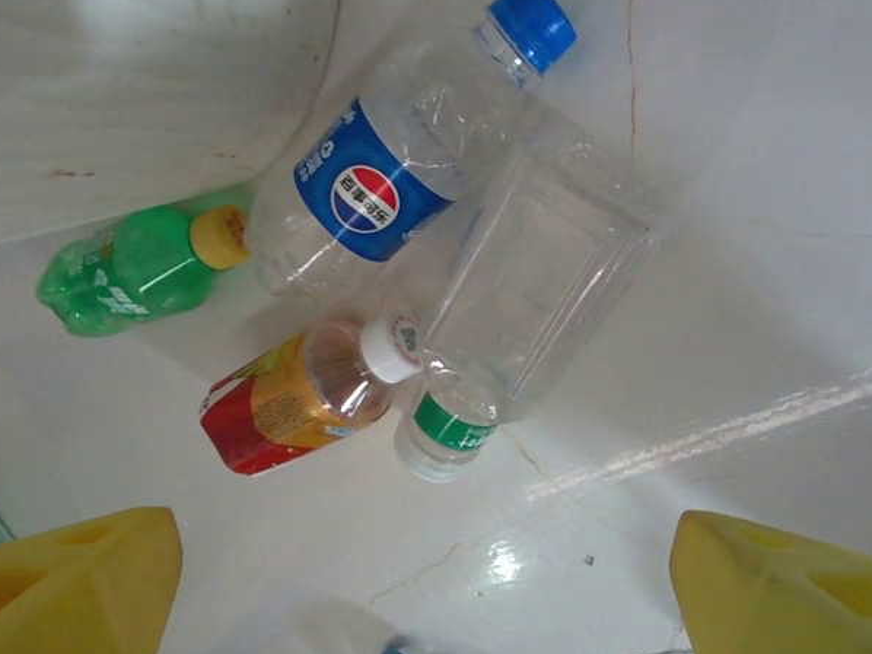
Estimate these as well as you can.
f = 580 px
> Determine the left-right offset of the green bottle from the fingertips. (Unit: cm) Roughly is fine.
left by 14
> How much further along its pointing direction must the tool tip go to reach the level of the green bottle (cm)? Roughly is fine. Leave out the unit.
21
